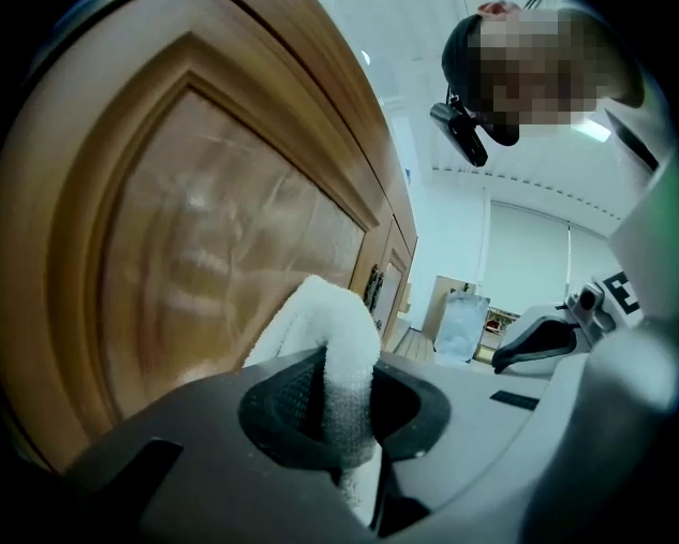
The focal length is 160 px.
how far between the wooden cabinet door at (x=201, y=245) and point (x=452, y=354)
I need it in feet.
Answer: Around 8.4ft.
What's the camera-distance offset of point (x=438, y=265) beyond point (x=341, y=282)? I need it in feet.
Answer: Around 8.0ft.
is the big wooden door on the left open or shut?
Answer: it looks shut
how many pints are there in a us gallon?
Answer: there are 8 pints in a us gallon.
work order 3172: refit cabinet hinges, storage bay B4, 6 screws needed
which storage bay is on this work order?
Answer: the work order lists storage bay B4.
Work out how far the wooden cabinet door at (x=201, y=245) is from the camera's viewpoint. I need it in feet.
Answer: Around 0.2ft.
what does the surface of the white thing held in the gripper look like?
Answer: fuzzy, like terry cloth
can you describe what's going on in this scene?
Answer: a gripper is holding a white fluffy cloth up against a brown wooden cabinet, maybe to wipe it. a person in a dark cap with a blurred-out face leans in at the top right, and behind them is a bright room with pale walls and a few things standing near the floor.
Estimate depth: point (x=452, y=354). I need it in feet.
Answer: Around 5.8ft.
